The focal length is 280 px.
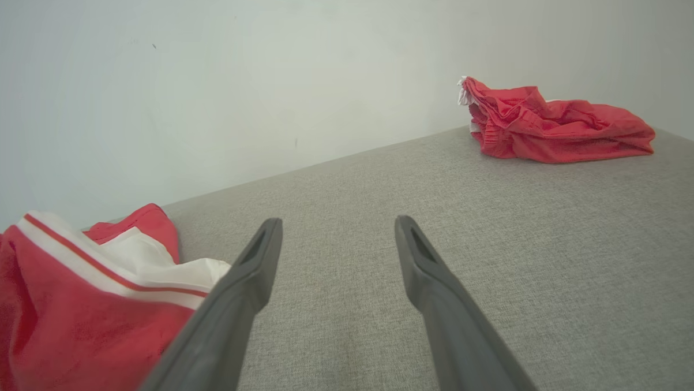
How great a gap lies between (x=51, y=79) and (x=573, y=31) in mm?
1005

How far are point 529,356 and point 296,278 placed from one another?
6.49 inches

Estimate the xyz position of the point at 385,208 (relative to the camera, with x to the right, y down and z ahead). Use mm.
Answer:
(38, 13, 279)

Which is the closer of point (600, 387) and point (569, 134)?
point (600, 387)

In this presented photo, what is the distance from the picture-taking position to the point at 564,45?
0.521 meters

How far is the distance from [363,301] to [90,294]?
17.7cm

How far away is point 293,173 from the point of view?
0.439 meters

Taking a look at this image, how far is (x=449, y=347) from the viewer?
2.39 inches

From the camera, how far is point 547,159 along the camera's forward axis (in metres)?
0.273

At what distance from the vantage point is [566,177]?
0.823ft

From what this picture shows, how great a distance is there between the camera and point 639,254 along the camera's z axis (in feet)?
0.558

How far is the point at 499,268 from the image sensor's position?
187 millimetres

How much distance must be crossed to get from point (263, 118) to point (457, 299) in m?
0.581

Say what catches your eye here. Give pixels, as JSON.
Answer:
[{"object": "garment", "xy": [66, 301]}]

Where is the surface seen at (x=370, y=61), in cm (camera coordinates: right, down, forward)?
(4.5, -24.8, 53.9)

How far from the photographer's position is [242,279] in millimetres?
80

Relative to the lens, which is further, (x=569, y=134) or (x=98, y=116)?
(x=98, y=116)

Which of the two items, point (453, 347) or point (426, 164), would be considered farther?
point (426, 164)
